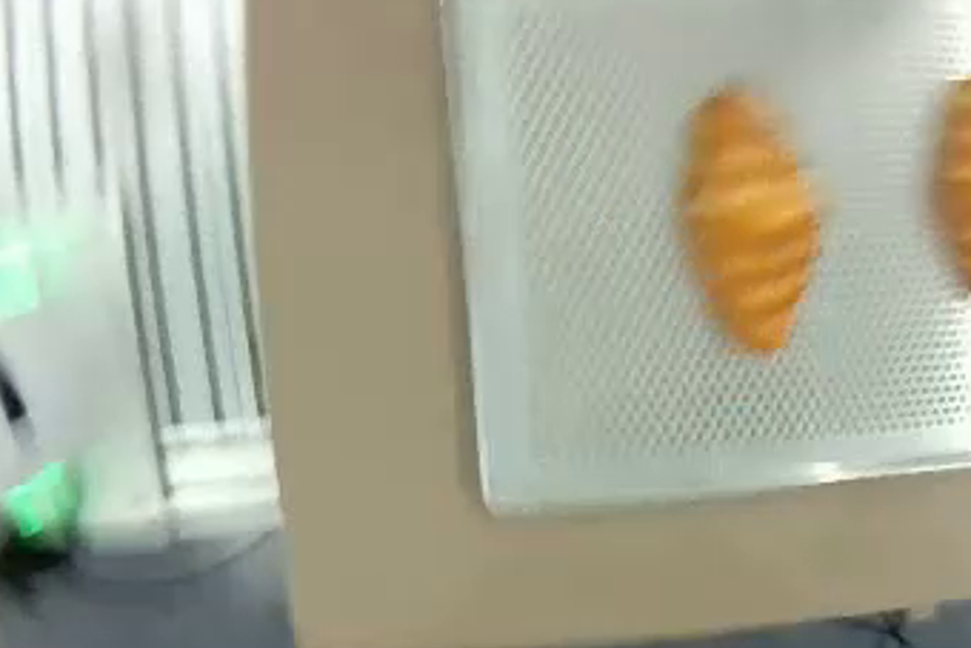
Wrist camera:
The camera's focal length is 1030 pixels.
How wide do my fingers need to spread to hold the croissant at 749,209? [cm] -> About 6.9 cm.
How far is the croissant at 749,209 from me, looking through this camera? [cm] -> Somewhere near 51.6 cm.
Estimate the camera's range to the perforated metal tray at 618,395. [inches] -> It's 22.5 in away.
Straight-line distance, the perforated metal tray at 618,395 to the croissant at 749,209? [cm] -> approx 12.7 cm
